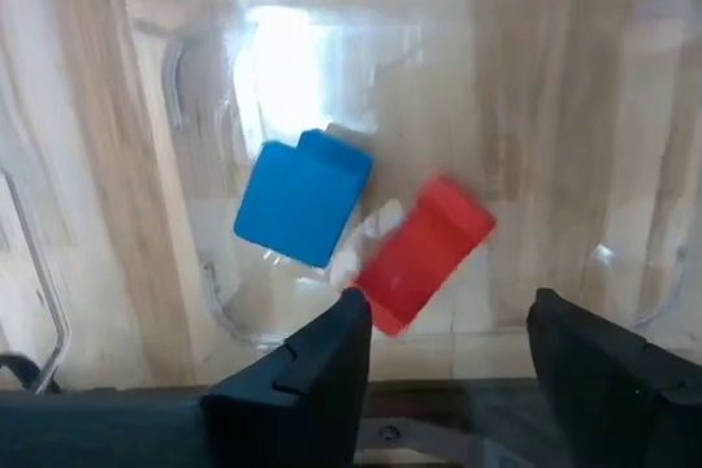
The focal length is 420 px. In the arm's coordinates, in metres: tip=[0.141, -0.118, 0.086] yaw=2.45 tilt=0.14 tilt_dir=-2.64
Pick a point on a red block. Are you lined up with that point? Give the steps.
Red block: at (421, 254)
Where the gripper would land: (430, 261)
Offset right in the picture: about -0.003 m
Offset up in the picture: about 0.002 m
Picture right, in the arm's axes = (cos(yaw), sin(yaw)) = (cos(2.45), sin(2.45)) = (-0.770, 0.638)
Picture up, in the arm's axes = (-sin(yaw), cos(yaw)) = (-0.638, -0.770)
Move = offset right * picture right + offset up * picture up = -0.003 * (-0.770, 0.638) + 0.002 * (-0.638, -0.770) = (0.001, -0.003) m
New position = tip + move = (0.141, -0.118) + (0.001, -0.003) = (0.142, -0.121) m
Distance to move = sqrt(0.001^2 + (-0.003)^2) = 0.003 m
Lined up (within 0.02 m)? 0.003 < 0.02, so yes
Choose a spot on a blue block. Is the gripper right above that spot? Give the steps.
Blue block: at (302, 195)
Where the gripper would land: (430, 261)
Offset right in the picture: about -0.040 m
Offset up in the picture: about 0.028 m
Picture right, in the arm's axes = (cos(yaw), sin(yaw)) = (cos(2.45), sin(2.45)) = (-0.770, 0.638)
Picture up, in the arm's axes = (-sin(yaw), cos(yaw)) = (-0.638, -0.770)
Move = offset right * picture right + offset up * picture up = -0.040 * (-0.770, 0.638) + 0.028 * (-0.638, -0.770) = (0.013, -0.047) m
New position = tip + move = (0.141, -0.118) + (0.013, -0.047) = (0.154, -0.165) m
Distance to move = sqrt(0.013^2 + (-0.047)^2) = 0.049 m
Lined up (within 0.02 m)? 0.049 >= 0.02, so no
